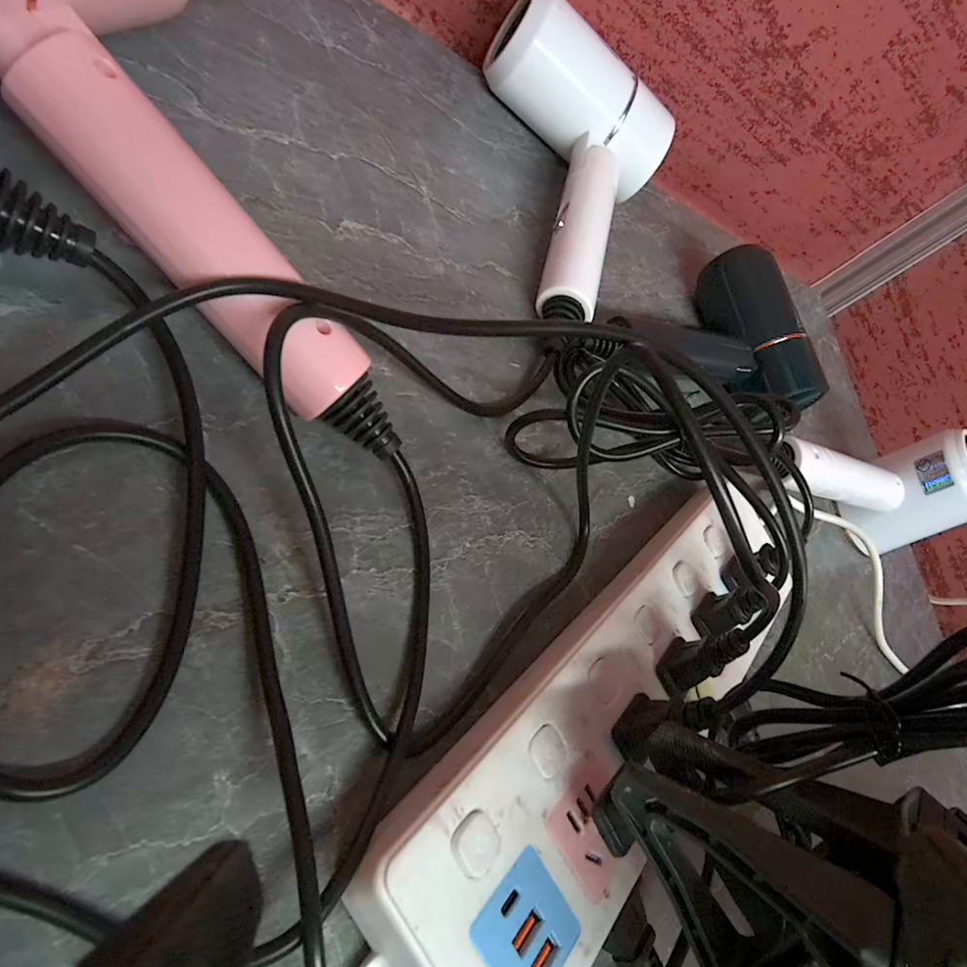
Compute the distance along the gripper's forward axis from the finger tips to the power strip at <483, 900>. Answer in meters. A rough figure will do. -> 0.07 m.
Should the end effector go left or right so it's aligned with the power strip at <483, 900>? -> Left.
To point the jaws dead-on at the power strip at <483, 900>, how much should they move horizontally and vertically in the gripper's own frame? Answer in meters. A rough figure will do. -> 0.03 m left, 0.11 m down.
